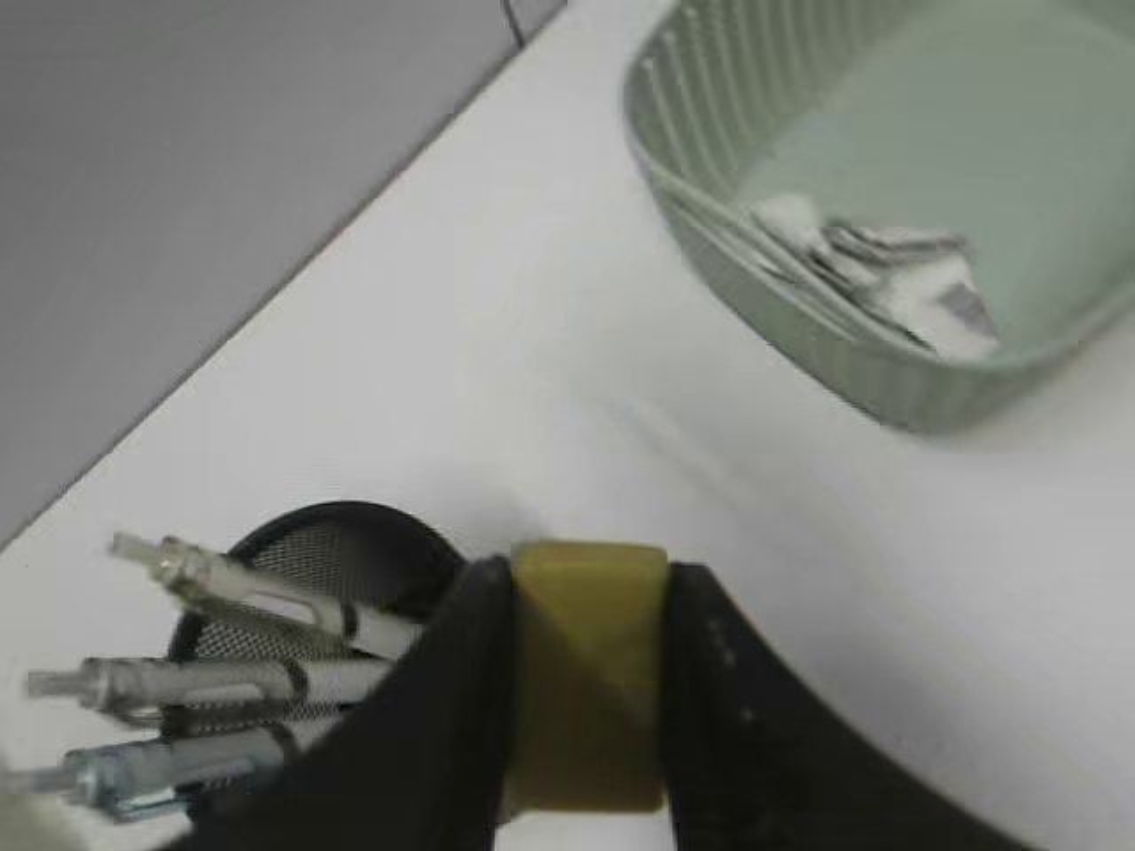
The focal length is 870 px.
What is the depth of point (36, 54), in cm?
24.8
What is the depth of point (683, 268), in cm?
33.1
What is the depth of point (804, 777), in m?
0.070
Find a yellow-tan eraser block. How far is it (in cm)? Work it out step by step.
Location: (589, 598)
Opposite edges: (585, 809), (591, 545)
Size in the image = √((591 - 585)² + (809 - 545)²) = 264 px
Actual size ≈ 3.3 cm
Depth = focal length × actual size / size in the image = 870 × 3.3 / 264 = 10.9 cm
